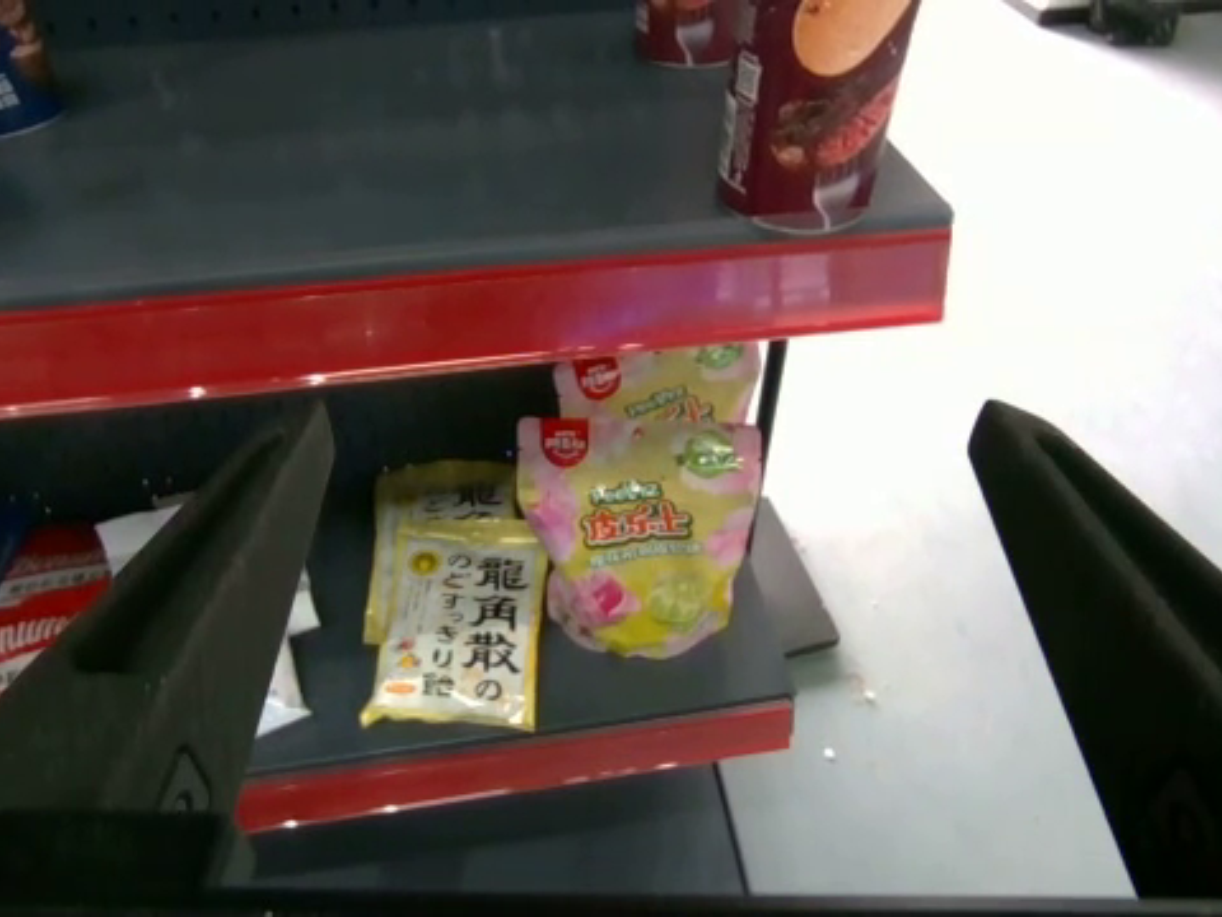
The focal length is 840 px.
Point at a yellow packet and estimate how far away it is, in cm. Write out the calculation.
Position in the image: (459, 653)
Opposite edges: (393, 619), (537, 630)
Size in the image = sqrt((537 - 393)^2 + (630 - 619)^2) = 144 px
Physical size: about 12.1 cm
Depth = focal length * physical size / size in the image = 840 * 12.1 / 144 = 70.6 cm
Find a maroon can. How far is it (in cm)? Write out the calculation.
Position in the image: (821, 47)
Opposite edges: (729, 92), (887, 123)
Size in the image = sqrt((887 - 729)^2 + (123 - 92)^2) = 161 px
Physical size: about 6.3 cm
Depth = focal length * physical size / size in the image = 840 * 6.3 / 161 = 32.9 cm
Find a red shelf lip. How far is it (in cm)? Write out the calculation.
Position in the image: (210, 345)
Opposite edges: (356, 282), (366, 381)
Size in the image = sqrt((366 - 356)^2 + (381 - 282)^2) = 100 px
Physical size: about 4.0 cm
Depth = focal length * physical size / size in the image = 840 * 4.0 / 100 = 33.6 cm
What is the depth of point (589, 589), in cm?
66.8
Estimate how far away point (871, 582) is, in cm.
137.3
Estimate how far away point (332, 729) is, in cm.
65.4
